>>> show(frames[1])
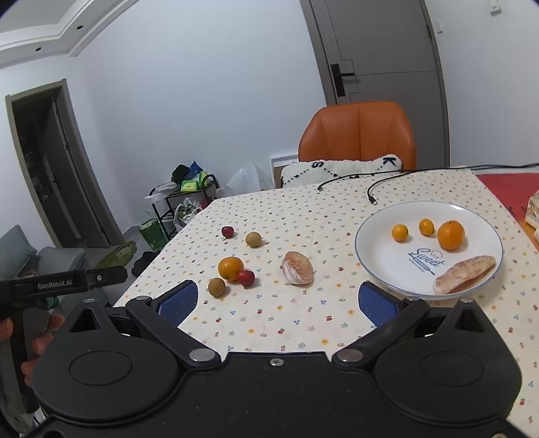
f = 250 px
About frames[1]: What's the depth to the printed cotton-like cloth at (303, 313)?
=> Seen from the camera, the printed cotton-like cloth at (303, 313) lies at a depth of 0.28 metres.
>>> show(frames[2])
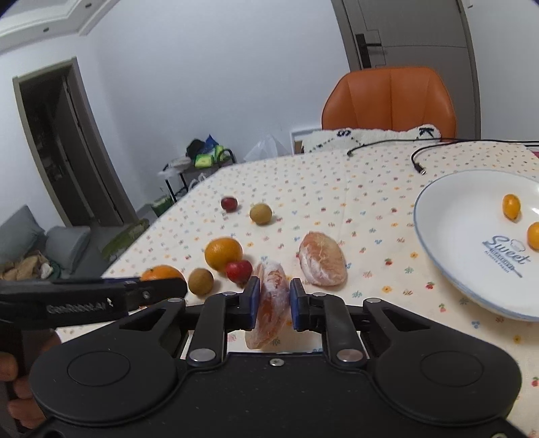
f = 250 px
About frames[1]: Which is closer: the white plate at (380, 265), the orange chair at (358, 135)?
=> Checking the white plate at (380, 265) against the orange chair at (358, 135), the one with less depth is the white plate.
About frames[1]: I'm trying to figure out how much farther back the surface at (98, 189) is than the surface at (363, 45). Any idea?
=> Taking the surface at (363, 45) as the reference, the surface at (98, 189) is farther away by 0.91 metres.
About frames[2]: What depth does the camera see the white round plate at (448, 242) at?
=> The distance from the camera to the white round plate at (448, 242) is 0.19 metres.
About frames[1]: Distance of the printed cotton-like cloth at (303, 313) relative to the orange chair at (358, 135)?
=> A straight line from the orange chair at (358, 135) to the printed cotton-like cloth at (303, 313) would be 0.82 metres long.
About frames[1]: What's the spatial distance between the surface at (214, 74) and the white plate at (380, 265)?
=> The white plate at (380, 265) lies at a distance from the surface at (214, 74) of about 1.85 metres.
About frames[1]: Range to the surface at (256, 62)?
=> The surface at (256, 62) has a depth from the camera of 1.52 metres.
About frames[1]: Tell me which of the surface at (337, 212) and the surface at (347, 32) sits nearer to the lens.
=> Comparing the surface at (337, 212) with the surface at (347, 32), the nearer to the camera is the surface at (337, 212).
